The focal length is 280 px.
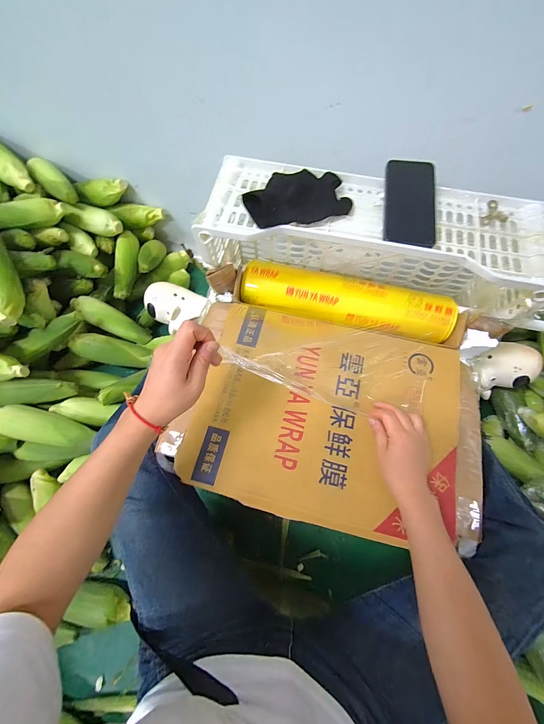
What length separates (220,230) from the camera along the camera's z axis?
0.414 metres

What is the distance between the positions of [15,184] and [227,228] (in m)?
0.675

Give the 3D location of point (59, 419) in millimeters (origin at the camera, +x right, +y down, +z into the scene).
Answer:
(-478, 129, 621)

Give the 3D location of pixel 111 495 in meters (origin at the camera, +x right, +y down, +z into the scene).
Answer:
(-0.165, 0.138, 0.283)

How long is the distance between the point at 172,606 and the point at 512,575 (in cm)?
47.2

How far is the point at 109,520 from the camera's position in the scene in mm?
290

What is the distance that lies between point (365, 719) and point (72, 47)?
1.674 m

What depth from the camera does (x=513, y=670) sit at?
0.259 meters

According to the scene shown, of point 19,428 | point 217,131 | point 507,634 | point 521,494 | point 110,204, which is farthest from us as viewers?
point 217,131

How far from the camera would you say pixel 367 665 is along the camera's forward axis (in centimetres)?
37.7

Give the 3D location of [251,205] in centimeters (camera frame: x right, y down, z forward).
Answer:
(-3.1, -23.7, 41.6)

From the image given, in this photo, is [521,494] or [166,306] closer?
[521,494]

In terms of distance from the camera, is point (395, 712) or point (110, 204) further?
point (110, 204)

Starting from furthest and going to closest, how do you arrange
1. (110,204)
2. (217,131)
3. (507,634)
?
(217,131)
(110,204)
(507,634)

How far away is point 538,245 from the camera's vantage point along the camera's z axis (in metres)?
0.400

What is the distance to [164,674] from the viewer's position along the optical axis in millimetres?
369

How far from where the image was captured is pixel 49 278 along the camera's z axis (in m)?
0.804

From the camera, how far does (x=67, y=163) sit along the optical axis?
3.147ft

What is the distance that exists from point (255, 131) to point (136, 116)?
445 millimetres

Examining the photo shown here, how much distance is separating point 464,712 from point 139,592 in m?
0.397

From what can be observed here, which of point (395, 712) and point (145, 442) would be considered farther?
point (395, 712)

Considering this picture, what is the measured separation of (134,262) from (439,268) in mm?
767

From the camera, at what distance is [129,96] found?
3.209 feet
